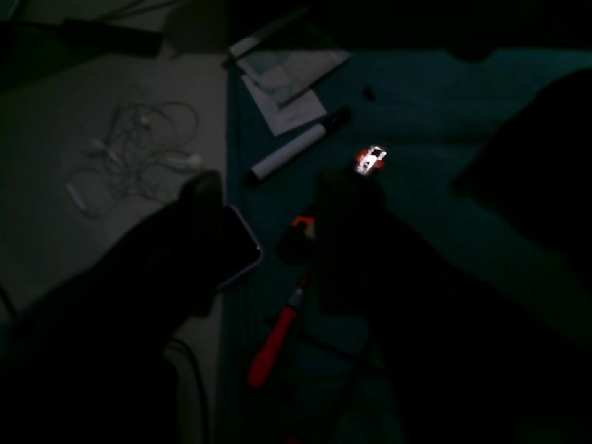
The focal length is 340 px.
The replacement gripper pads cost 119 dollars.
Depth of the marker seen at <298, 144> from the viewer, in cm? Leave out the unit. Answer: 37.1
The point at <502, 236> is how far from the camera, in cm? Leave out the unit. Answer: 37.0
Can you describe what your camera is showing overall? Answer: The scene is very dark, with a teal surface on one side and a paler grey surface on the other. Small items are scattered around, including a tangle of white cable, some papers, a marker and a tool with a red handle. Dark shapes block the lower part of the view.
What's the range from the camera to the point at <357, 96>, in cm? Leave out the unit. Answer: 40.6
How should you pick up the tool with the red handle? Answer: I should grip it gently around the red handle and keep its thin metal end pointed away from people.
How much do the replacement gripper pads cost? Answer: The replacement gripper pads cost 119 dollars.
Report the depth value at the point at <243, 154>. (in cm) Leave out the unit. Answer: 37.4
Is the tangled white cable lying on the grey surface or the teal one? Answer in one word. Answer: Grey
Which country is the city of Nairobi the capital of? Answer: Nairobi is the capital of Kenya.
